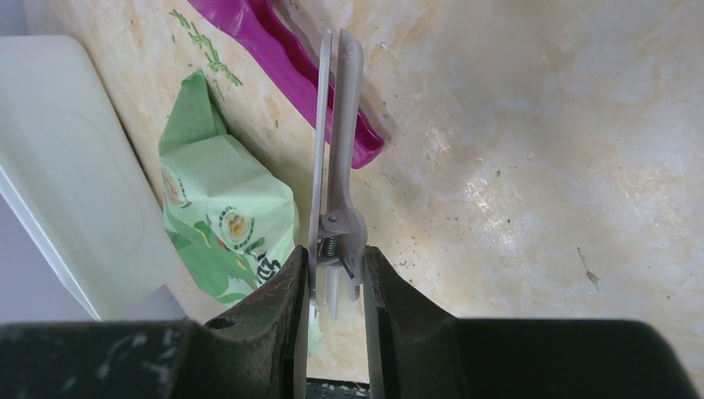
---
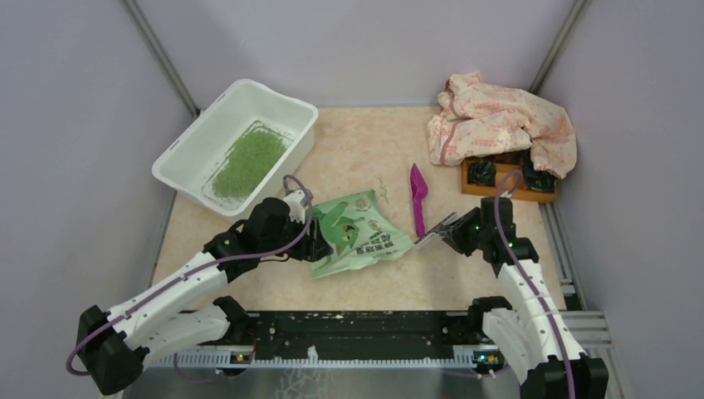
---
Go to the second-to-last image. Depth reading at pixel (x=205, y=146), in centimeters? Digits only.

30.2

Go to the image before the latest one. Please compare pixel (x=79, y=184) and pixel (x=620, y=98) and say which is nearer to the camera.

pixel (x=620, y=98)

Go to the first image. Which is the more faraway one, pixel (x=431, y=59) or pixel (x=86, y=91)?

pixel (x=86, y=91)

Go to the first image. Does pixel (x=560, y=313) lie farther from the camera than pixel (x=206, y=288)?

no

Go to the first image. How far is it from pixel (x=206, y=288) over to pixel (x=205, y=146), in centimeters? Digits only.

20.9

